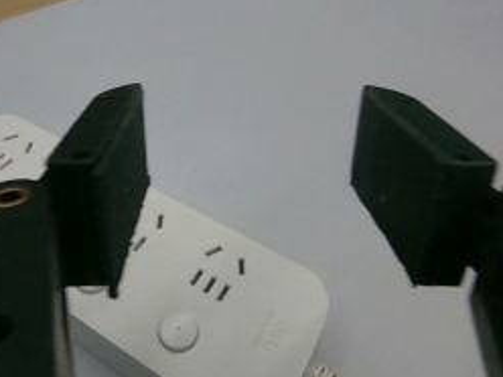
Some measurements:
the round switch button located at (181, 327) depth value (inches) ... 6.4
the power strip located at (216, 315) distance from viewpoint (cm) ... 16.9
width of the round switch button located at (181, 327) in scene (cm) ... 1.3
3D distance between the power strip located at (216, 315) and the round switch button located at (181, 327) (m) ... 0.014
